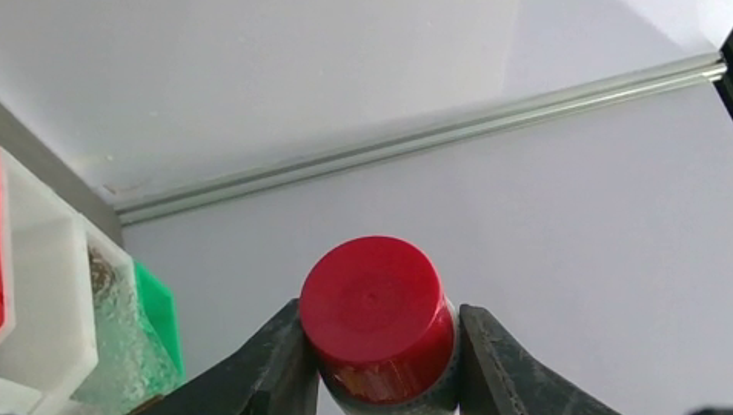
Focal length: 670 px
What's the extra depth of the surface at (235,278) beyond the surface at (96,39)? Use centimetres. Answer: 25.2 cm more distance.
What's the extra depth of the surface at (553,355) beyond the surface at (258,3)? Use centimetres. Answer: 16.1 cm more distance.
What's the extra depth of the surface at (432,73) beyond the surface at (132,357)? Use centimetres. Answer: 28.7 cm more distance.
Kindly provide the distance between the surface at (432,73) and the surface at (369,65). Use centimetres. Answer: About 10.0 cm apart.
